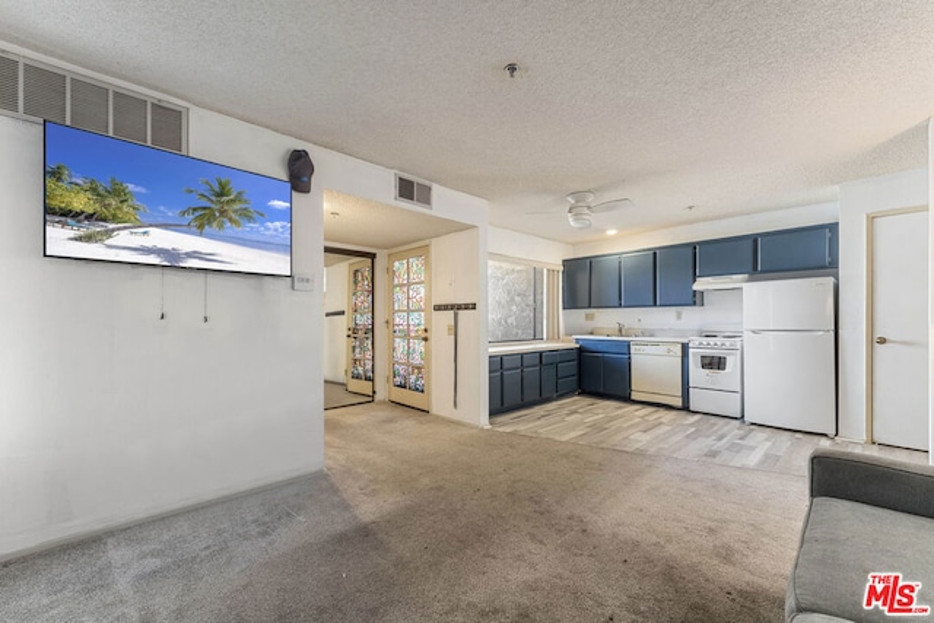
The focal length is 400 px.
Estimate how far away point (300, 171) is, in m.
2.943
